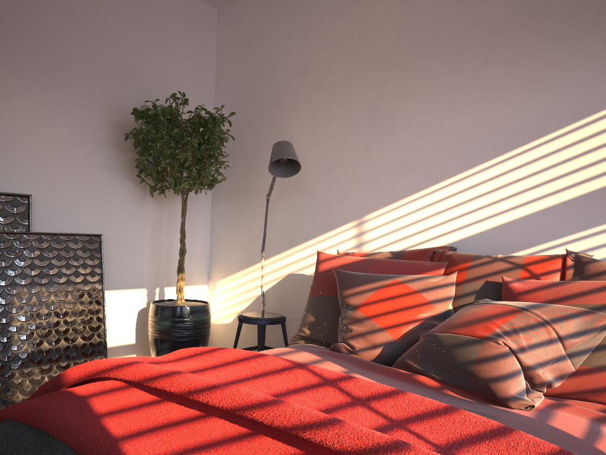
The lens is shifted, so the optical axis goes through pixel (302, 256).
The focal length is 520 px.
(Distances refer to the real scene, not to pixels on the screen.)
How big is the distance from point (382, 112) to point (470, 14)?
74 centimetres

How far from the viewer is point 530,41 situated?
277 centimetres

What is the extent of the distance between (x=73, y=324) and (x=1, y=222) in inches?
29.1

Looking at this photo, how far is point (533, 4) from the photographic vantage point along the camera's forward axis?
9.05ft

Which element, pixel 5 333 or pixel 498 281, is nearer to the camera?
pixel 498 281

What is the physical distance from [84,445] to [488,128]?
2533 millimetres

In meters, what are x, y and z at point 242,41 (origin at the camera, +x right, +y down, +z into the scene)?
(-0.48, -1.71, 4.16)

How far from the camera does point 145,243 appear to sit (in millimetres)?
3937

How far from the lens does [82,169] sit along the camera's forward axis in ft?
11.6

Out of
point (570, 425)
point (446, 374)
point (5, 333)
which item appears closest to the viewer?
point (570, 425)

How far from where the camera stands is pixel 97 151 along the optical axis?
3.61m

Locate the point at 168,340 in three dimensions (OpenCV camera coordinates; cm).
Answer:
(-92, 57, 357)

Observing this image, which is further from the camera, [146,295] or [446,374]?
[146,295]

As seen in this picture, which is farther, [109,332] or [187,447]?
[109,332]

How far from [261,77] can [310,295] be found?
2.01 metres

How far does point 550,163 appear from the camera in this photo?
8.89 feet

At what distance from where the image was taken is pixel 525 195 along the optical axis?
2.79 m

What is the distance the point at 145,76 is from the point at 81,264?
149 cm

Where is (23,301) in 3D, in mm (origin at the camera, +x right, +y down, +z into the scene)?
(-1642, 267, 3084)

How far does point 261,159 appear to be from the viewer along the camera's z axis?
4.03 metres

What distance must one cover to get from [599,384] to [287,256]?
238cm

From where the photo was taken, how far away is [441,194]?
10.1ft

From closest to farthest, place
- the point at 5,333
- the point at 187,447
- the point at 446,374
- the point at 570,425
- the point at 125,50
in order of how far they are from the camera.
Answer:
the point at 187,447 → the point at 570,425 → the point at 446,374 → the point at 5,333 → the point at 125,50
